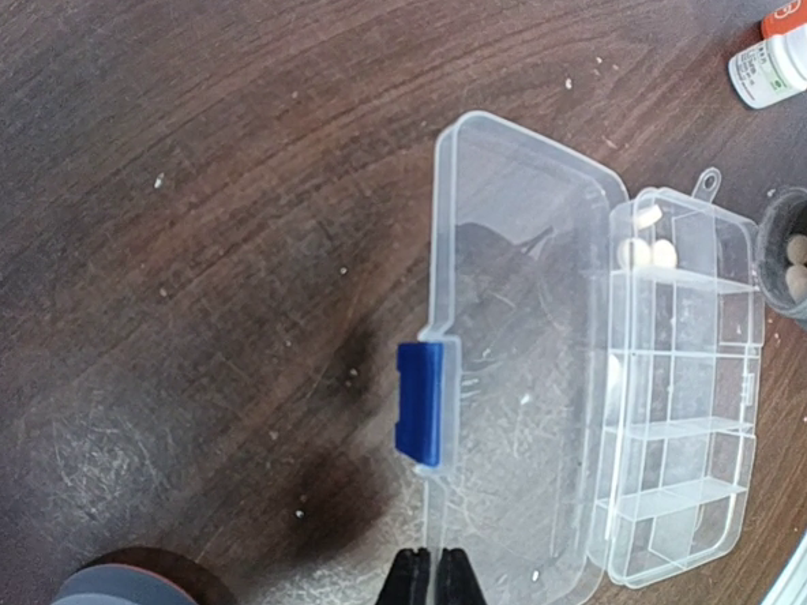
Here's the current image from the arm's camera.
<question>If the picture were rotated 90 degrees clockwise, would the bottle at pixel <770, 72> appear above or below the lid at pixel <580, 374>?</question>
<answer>below</answer>
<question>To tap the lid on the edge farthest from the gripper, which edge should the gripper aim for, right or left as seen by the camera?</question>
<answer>right</answer>
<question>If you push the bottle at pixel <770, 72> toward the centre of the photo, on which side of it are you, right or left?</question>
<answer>right</answer>
